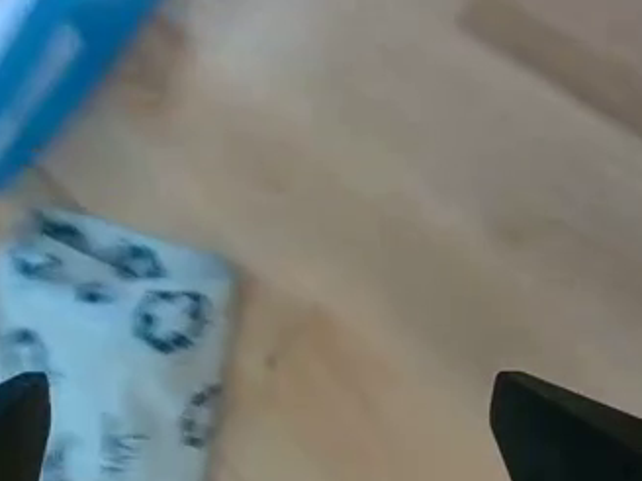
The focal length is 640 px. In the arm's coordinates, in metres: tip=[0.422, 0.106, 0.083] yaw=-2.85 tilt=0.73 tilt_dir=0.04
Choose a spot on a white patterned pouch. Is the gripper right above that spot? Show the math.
White patterned pouch: pixel (110, 321)
Spot straight below the gripper: (481, 320)
Gap right in the image ≈ -0.125 m
Gap up in the image ≈ -0.014 m
Image right, in the arm's axes = (cos(yaw), sin(yaw)) = (cos(-2.85), sin(-2.85)) = (-0.958, -0.287)
Image up, in the arm's axes = (-sin(yaw), cos(yaw)) = (0.287, -0.958)
Move = gap right × image right + gap up × image up = -0.125 × (-0.958, -0.287) + (-0.014) × (0.287, -0.958) = (0.116, 0.049) m
Target = tip + move = (0.422, 0.106) + (0.116, 0.049) = (0.538, 0.155) m
Length of the move = √(0.116² + 0.049²) = 0.126 m
Lined up (within 0.02 m)? 0.126 ≥ 0.02, so no
